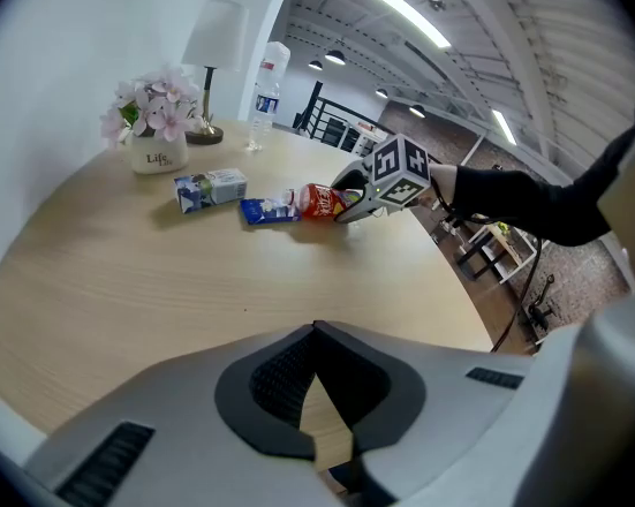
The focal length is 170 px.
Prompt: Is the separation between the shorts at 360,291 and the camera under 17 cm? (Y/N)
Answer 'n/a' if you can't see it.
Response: n/a

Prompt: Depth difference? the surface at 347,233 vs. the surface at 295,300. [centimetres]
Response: ~13.2 cm

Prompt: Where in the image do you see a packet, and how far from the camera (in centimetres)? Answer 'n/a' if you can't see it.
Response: 267,211, 29.3 cm

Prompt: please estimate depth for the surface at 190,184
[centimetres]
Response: ~22.3 cm

